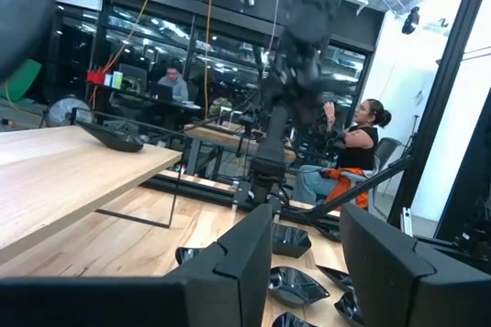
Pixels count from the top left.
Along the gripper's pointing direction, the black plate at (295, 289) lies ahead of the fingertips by 25.4 cm.
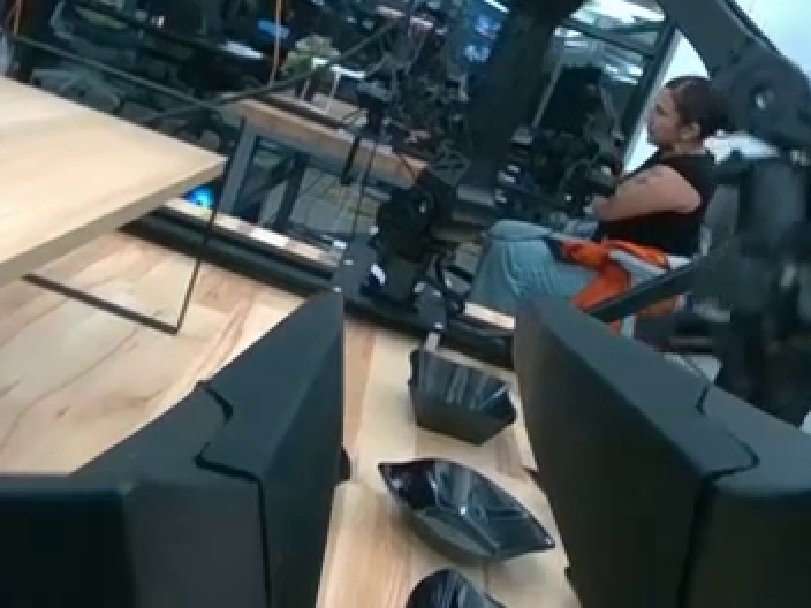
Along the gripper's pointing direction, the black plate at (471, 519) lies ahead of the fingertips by 25.8 cm.
